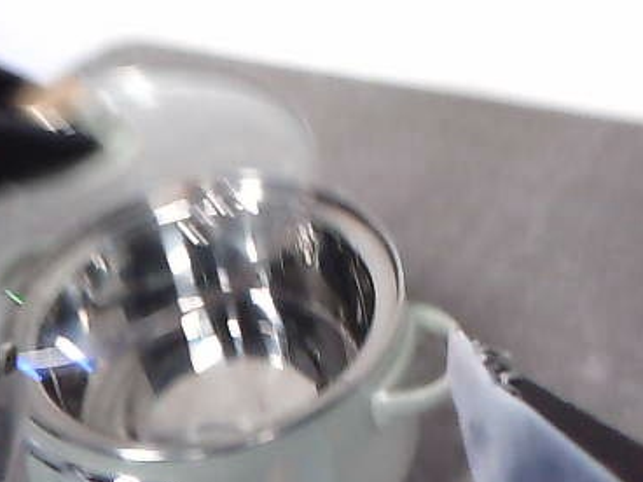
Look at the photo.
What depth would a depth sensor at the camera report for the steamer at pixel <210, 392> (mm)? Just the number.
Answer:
543
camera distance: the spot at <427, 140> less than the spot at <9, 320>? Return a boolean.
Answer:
false
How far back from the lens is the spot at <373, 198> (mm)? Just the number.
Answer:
739
